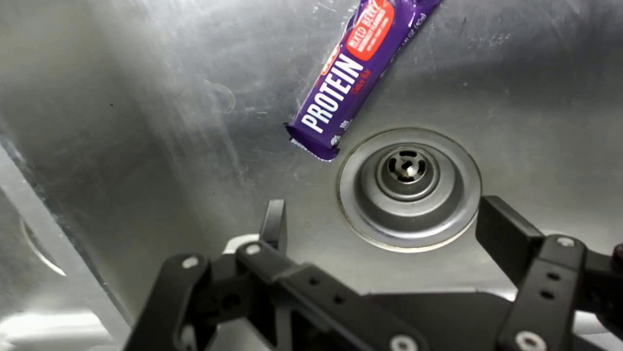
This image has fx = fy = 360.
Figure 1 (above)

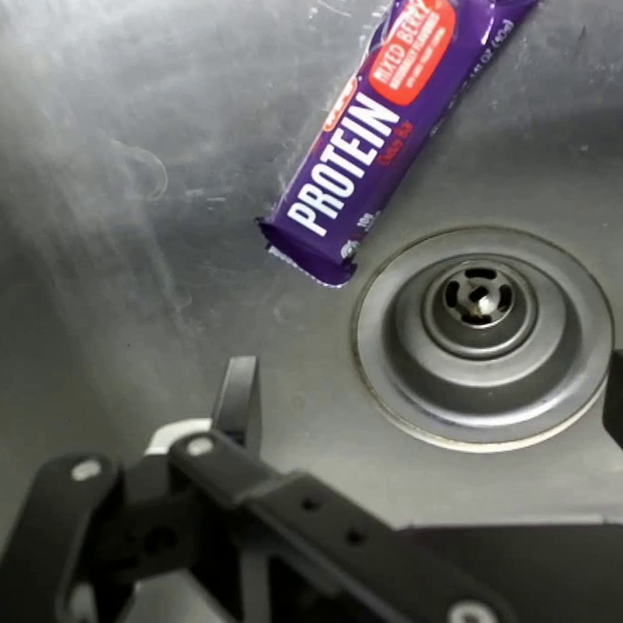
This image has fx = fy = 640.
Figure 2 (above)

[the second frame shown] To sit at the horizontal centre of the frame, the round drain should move left.
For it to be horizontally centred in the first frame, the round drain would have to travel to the left.
